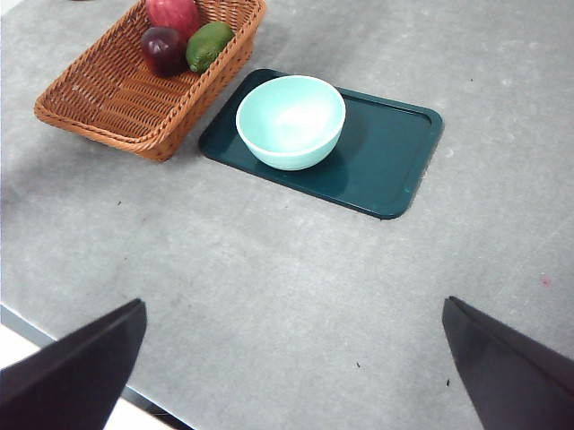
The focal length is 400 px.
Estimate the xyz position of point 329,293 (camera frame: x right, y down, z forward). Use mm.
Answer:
(34, 77, 388)

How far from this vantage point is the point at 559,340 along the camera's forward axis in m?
0.34

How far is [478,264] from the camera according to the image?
387 mm

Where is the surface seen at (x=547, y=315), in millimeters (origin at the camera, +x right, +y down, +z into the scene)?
(221, 89, 355)

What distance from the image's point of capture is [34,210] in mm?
481

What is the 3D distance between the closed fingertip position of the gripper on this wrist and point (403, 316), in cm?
27.2

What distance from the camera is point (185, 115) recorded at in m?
0.46

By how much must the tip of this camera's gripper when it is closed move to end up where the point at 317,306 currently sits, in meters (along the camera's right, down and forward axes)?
(0.021, 0.059, 0.259)

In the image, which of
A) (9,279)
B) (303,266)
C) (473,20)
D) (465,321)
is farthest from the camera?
(473,20)

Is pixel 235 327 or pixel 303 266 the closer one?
pixel 235 327

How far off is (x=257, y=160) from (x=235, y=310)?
0.18 metres

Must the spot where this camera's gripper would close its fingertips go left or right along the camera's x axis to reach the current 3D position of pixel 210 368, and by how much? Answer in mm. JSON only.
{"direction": "left", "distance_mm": 76}

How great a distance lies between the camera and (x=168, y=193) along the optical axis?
474mm

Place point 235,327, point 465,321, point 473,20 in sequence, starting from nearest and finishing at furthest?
point 465,321, point 235,327, point 473,20

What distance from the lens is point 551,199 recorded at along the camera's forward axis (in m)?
0.41

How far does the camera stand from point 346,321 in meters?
0.37

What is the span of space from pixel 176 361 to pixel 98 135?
26.0 cm

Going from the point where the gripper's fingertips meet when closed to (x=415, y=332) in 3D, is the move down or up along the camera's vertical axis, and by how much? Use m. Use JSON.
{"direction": "down", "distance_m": 0.076}

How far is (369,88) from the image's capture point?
528 millimetres

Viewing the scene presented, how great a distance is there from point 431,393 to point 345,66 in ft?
1.36

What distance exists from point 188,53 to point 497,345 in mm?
525

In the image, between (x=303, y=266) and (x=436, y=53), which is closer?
(x=303, y=266)

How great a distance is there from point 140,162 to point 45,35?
369 millimetres

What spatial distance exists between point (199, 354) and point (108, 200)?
224mm

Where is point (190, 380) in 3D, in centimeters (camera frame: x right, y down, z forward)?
(-9.2, 14.8, 36.0)

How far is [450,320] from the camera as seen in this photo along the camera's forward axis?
11.7cm
